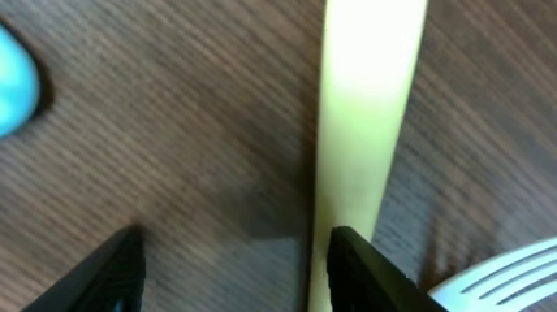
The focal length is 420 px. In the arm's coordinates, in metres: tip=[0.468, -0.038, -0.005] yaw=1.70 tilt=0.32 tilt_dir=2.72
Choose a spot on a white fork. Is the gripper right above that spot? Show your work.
White fork: pixel (475, 291)
Going straight down, the gripper lands at: (231, 232)
Gap right in the picture ≈ 0.068 m
Gap up in the picture ≈ -0.024 m
Picture right, in the arm's axes = (cos(yaw), sin(yaw)) = (cos(1.70), sin(1.70)) = (-0.129, 0.992)
Picture up, in the arm's axes = (-sin(yaw), cos(yaw)) = (-0.992, -0.129)
Move = gap right × picture right + gap up × picture up = 0.068 × (-0.129, 0.992) + (-0.024) × (-0.992, -0.129) = (0.015, 0.071) m
New position = tip + move = (0.468, -0.038) + (0.015, 0.071) = (0.483, 0.033) m
Distance to move = √(0.015² + 0.071²) = 0.073 m
Lined up (within 0.02 m)? 0.073 ≥ 0.02, so no
